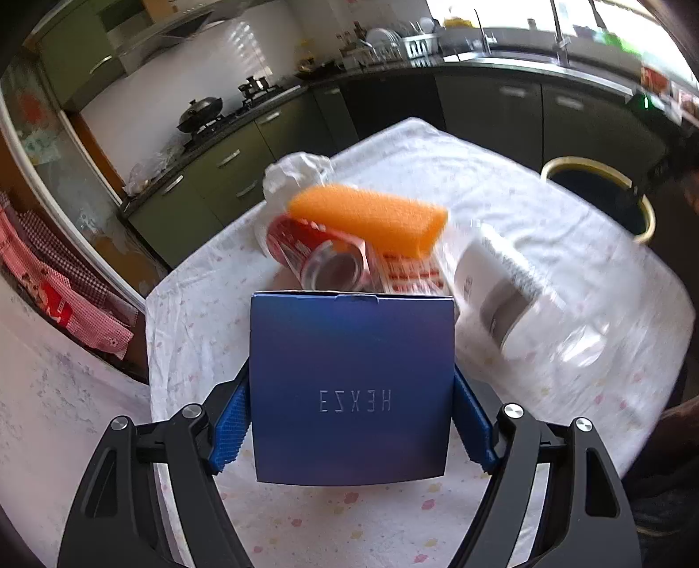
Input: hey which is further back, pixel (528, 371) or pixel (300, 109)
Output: Comparing pixel (528, 371) with pixel (300, 109), the object at greater depth is pixel (300, 109).
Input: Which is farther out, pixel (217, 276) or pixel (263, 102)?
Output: Between pixel (263, 102) and pixel (217, 276), the one that lies farther from the camera is pixel (263, 102).
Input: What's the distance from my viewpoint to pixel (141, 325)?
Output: The range from the camera to pixel (141, 325) is 0.840m.
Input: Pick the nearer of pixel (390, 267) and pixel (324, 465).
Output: Looking at pixel (390, 267) and pixel (324, 465), the camera sits closer to pixel (324, 465).
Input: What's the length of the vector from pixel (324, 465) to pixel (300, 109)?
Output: Measured in 3D, the distance from pixel (324, 465) to pixel (300, 109) is 1.657m.
